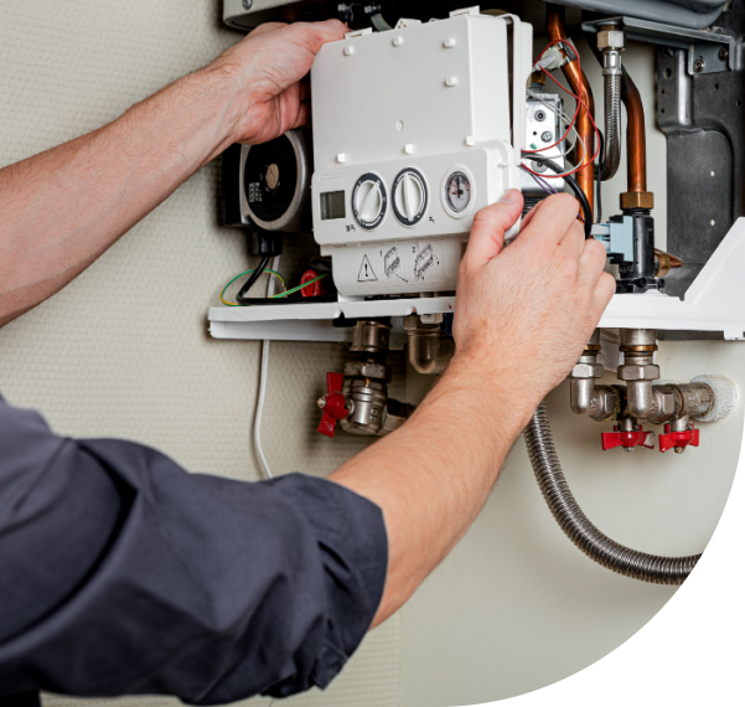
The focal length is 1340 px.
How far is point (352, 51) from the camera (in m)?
1.286
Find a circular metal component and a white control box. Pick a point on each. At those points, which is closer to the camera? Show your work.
Circular metal component: pixel (277, 182), depth ≈ 141.0 cm
White control box: pixel (413, 145), depth ≈ 125.1 cm
Comparison: 125.1 < 141.0
Closer to the camera: white control box
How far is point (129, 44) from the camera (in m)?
1.448
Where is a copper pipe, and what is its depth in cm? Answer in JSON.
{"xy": [583, 112], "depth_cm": 133.9}
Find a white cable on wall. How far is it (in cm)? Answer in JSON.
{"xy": [264, 382], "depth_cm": 157.1}
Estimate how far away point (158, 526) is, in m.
0.883
